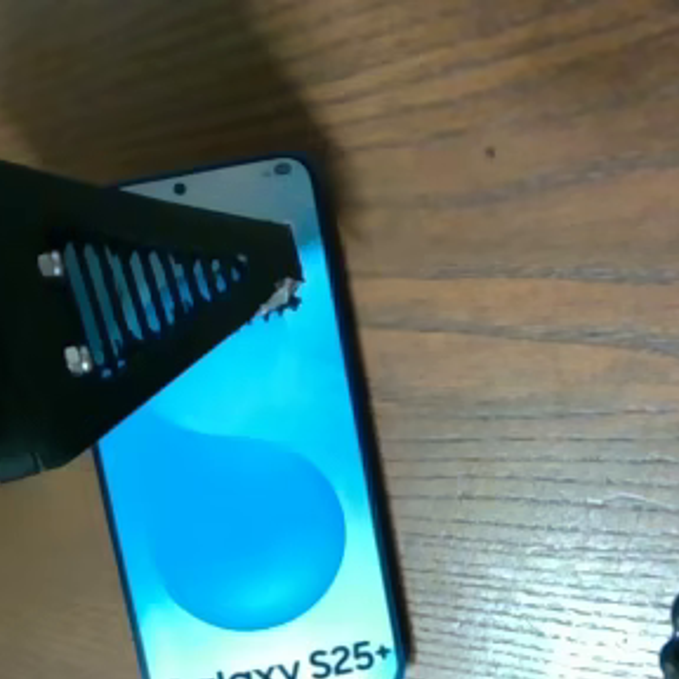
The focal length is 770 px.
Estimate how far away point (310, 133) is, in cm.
21.3
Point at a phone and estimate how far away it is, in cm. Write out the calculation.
Location: (239, 467)
Opposite edges: (101, 469), (370, 420)
Apparent size = sqrt((370 - 101)^2 + (469 - 420)^2) = 273 px
True size: about 8.1 cm
Distance from the camera = focal length * true size / apparent size = 770 * 8.1 / 273 = 22.8 cm
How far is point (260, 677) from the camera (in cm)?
23.2
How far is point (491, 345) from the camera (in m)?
0.195
